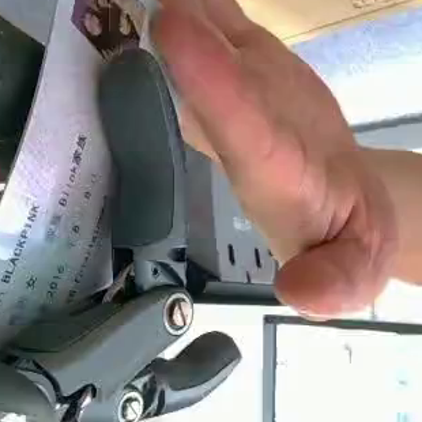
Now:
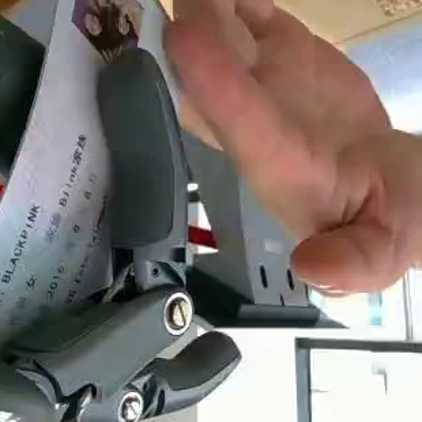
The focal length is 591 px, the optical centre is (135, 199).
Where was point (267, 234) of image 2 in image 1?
[236, 214]
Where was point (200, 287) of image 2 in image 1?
hidden
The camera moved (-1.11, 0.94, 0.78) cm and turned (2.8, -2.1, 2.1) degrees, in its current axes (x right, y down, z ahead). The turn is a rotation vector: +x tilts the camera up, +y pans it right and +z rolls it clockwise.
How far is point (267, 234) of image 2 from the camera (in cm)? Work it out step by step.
Same point in image 1: (236, 214)
Lens distortion: small
Without the rotation = (236, 214) rotated by (-2.8, 2.1, -2.1) degrees = (260, 239)
Shift in x = 260 - 267 = -7 px, too small to triangulate
Estimated depth: about 130.6 cm
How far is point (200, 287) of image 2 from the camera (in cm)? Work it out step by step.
Same point in image 1: hidden, so can't triangulate
Estimated depth: about 125.2 cm
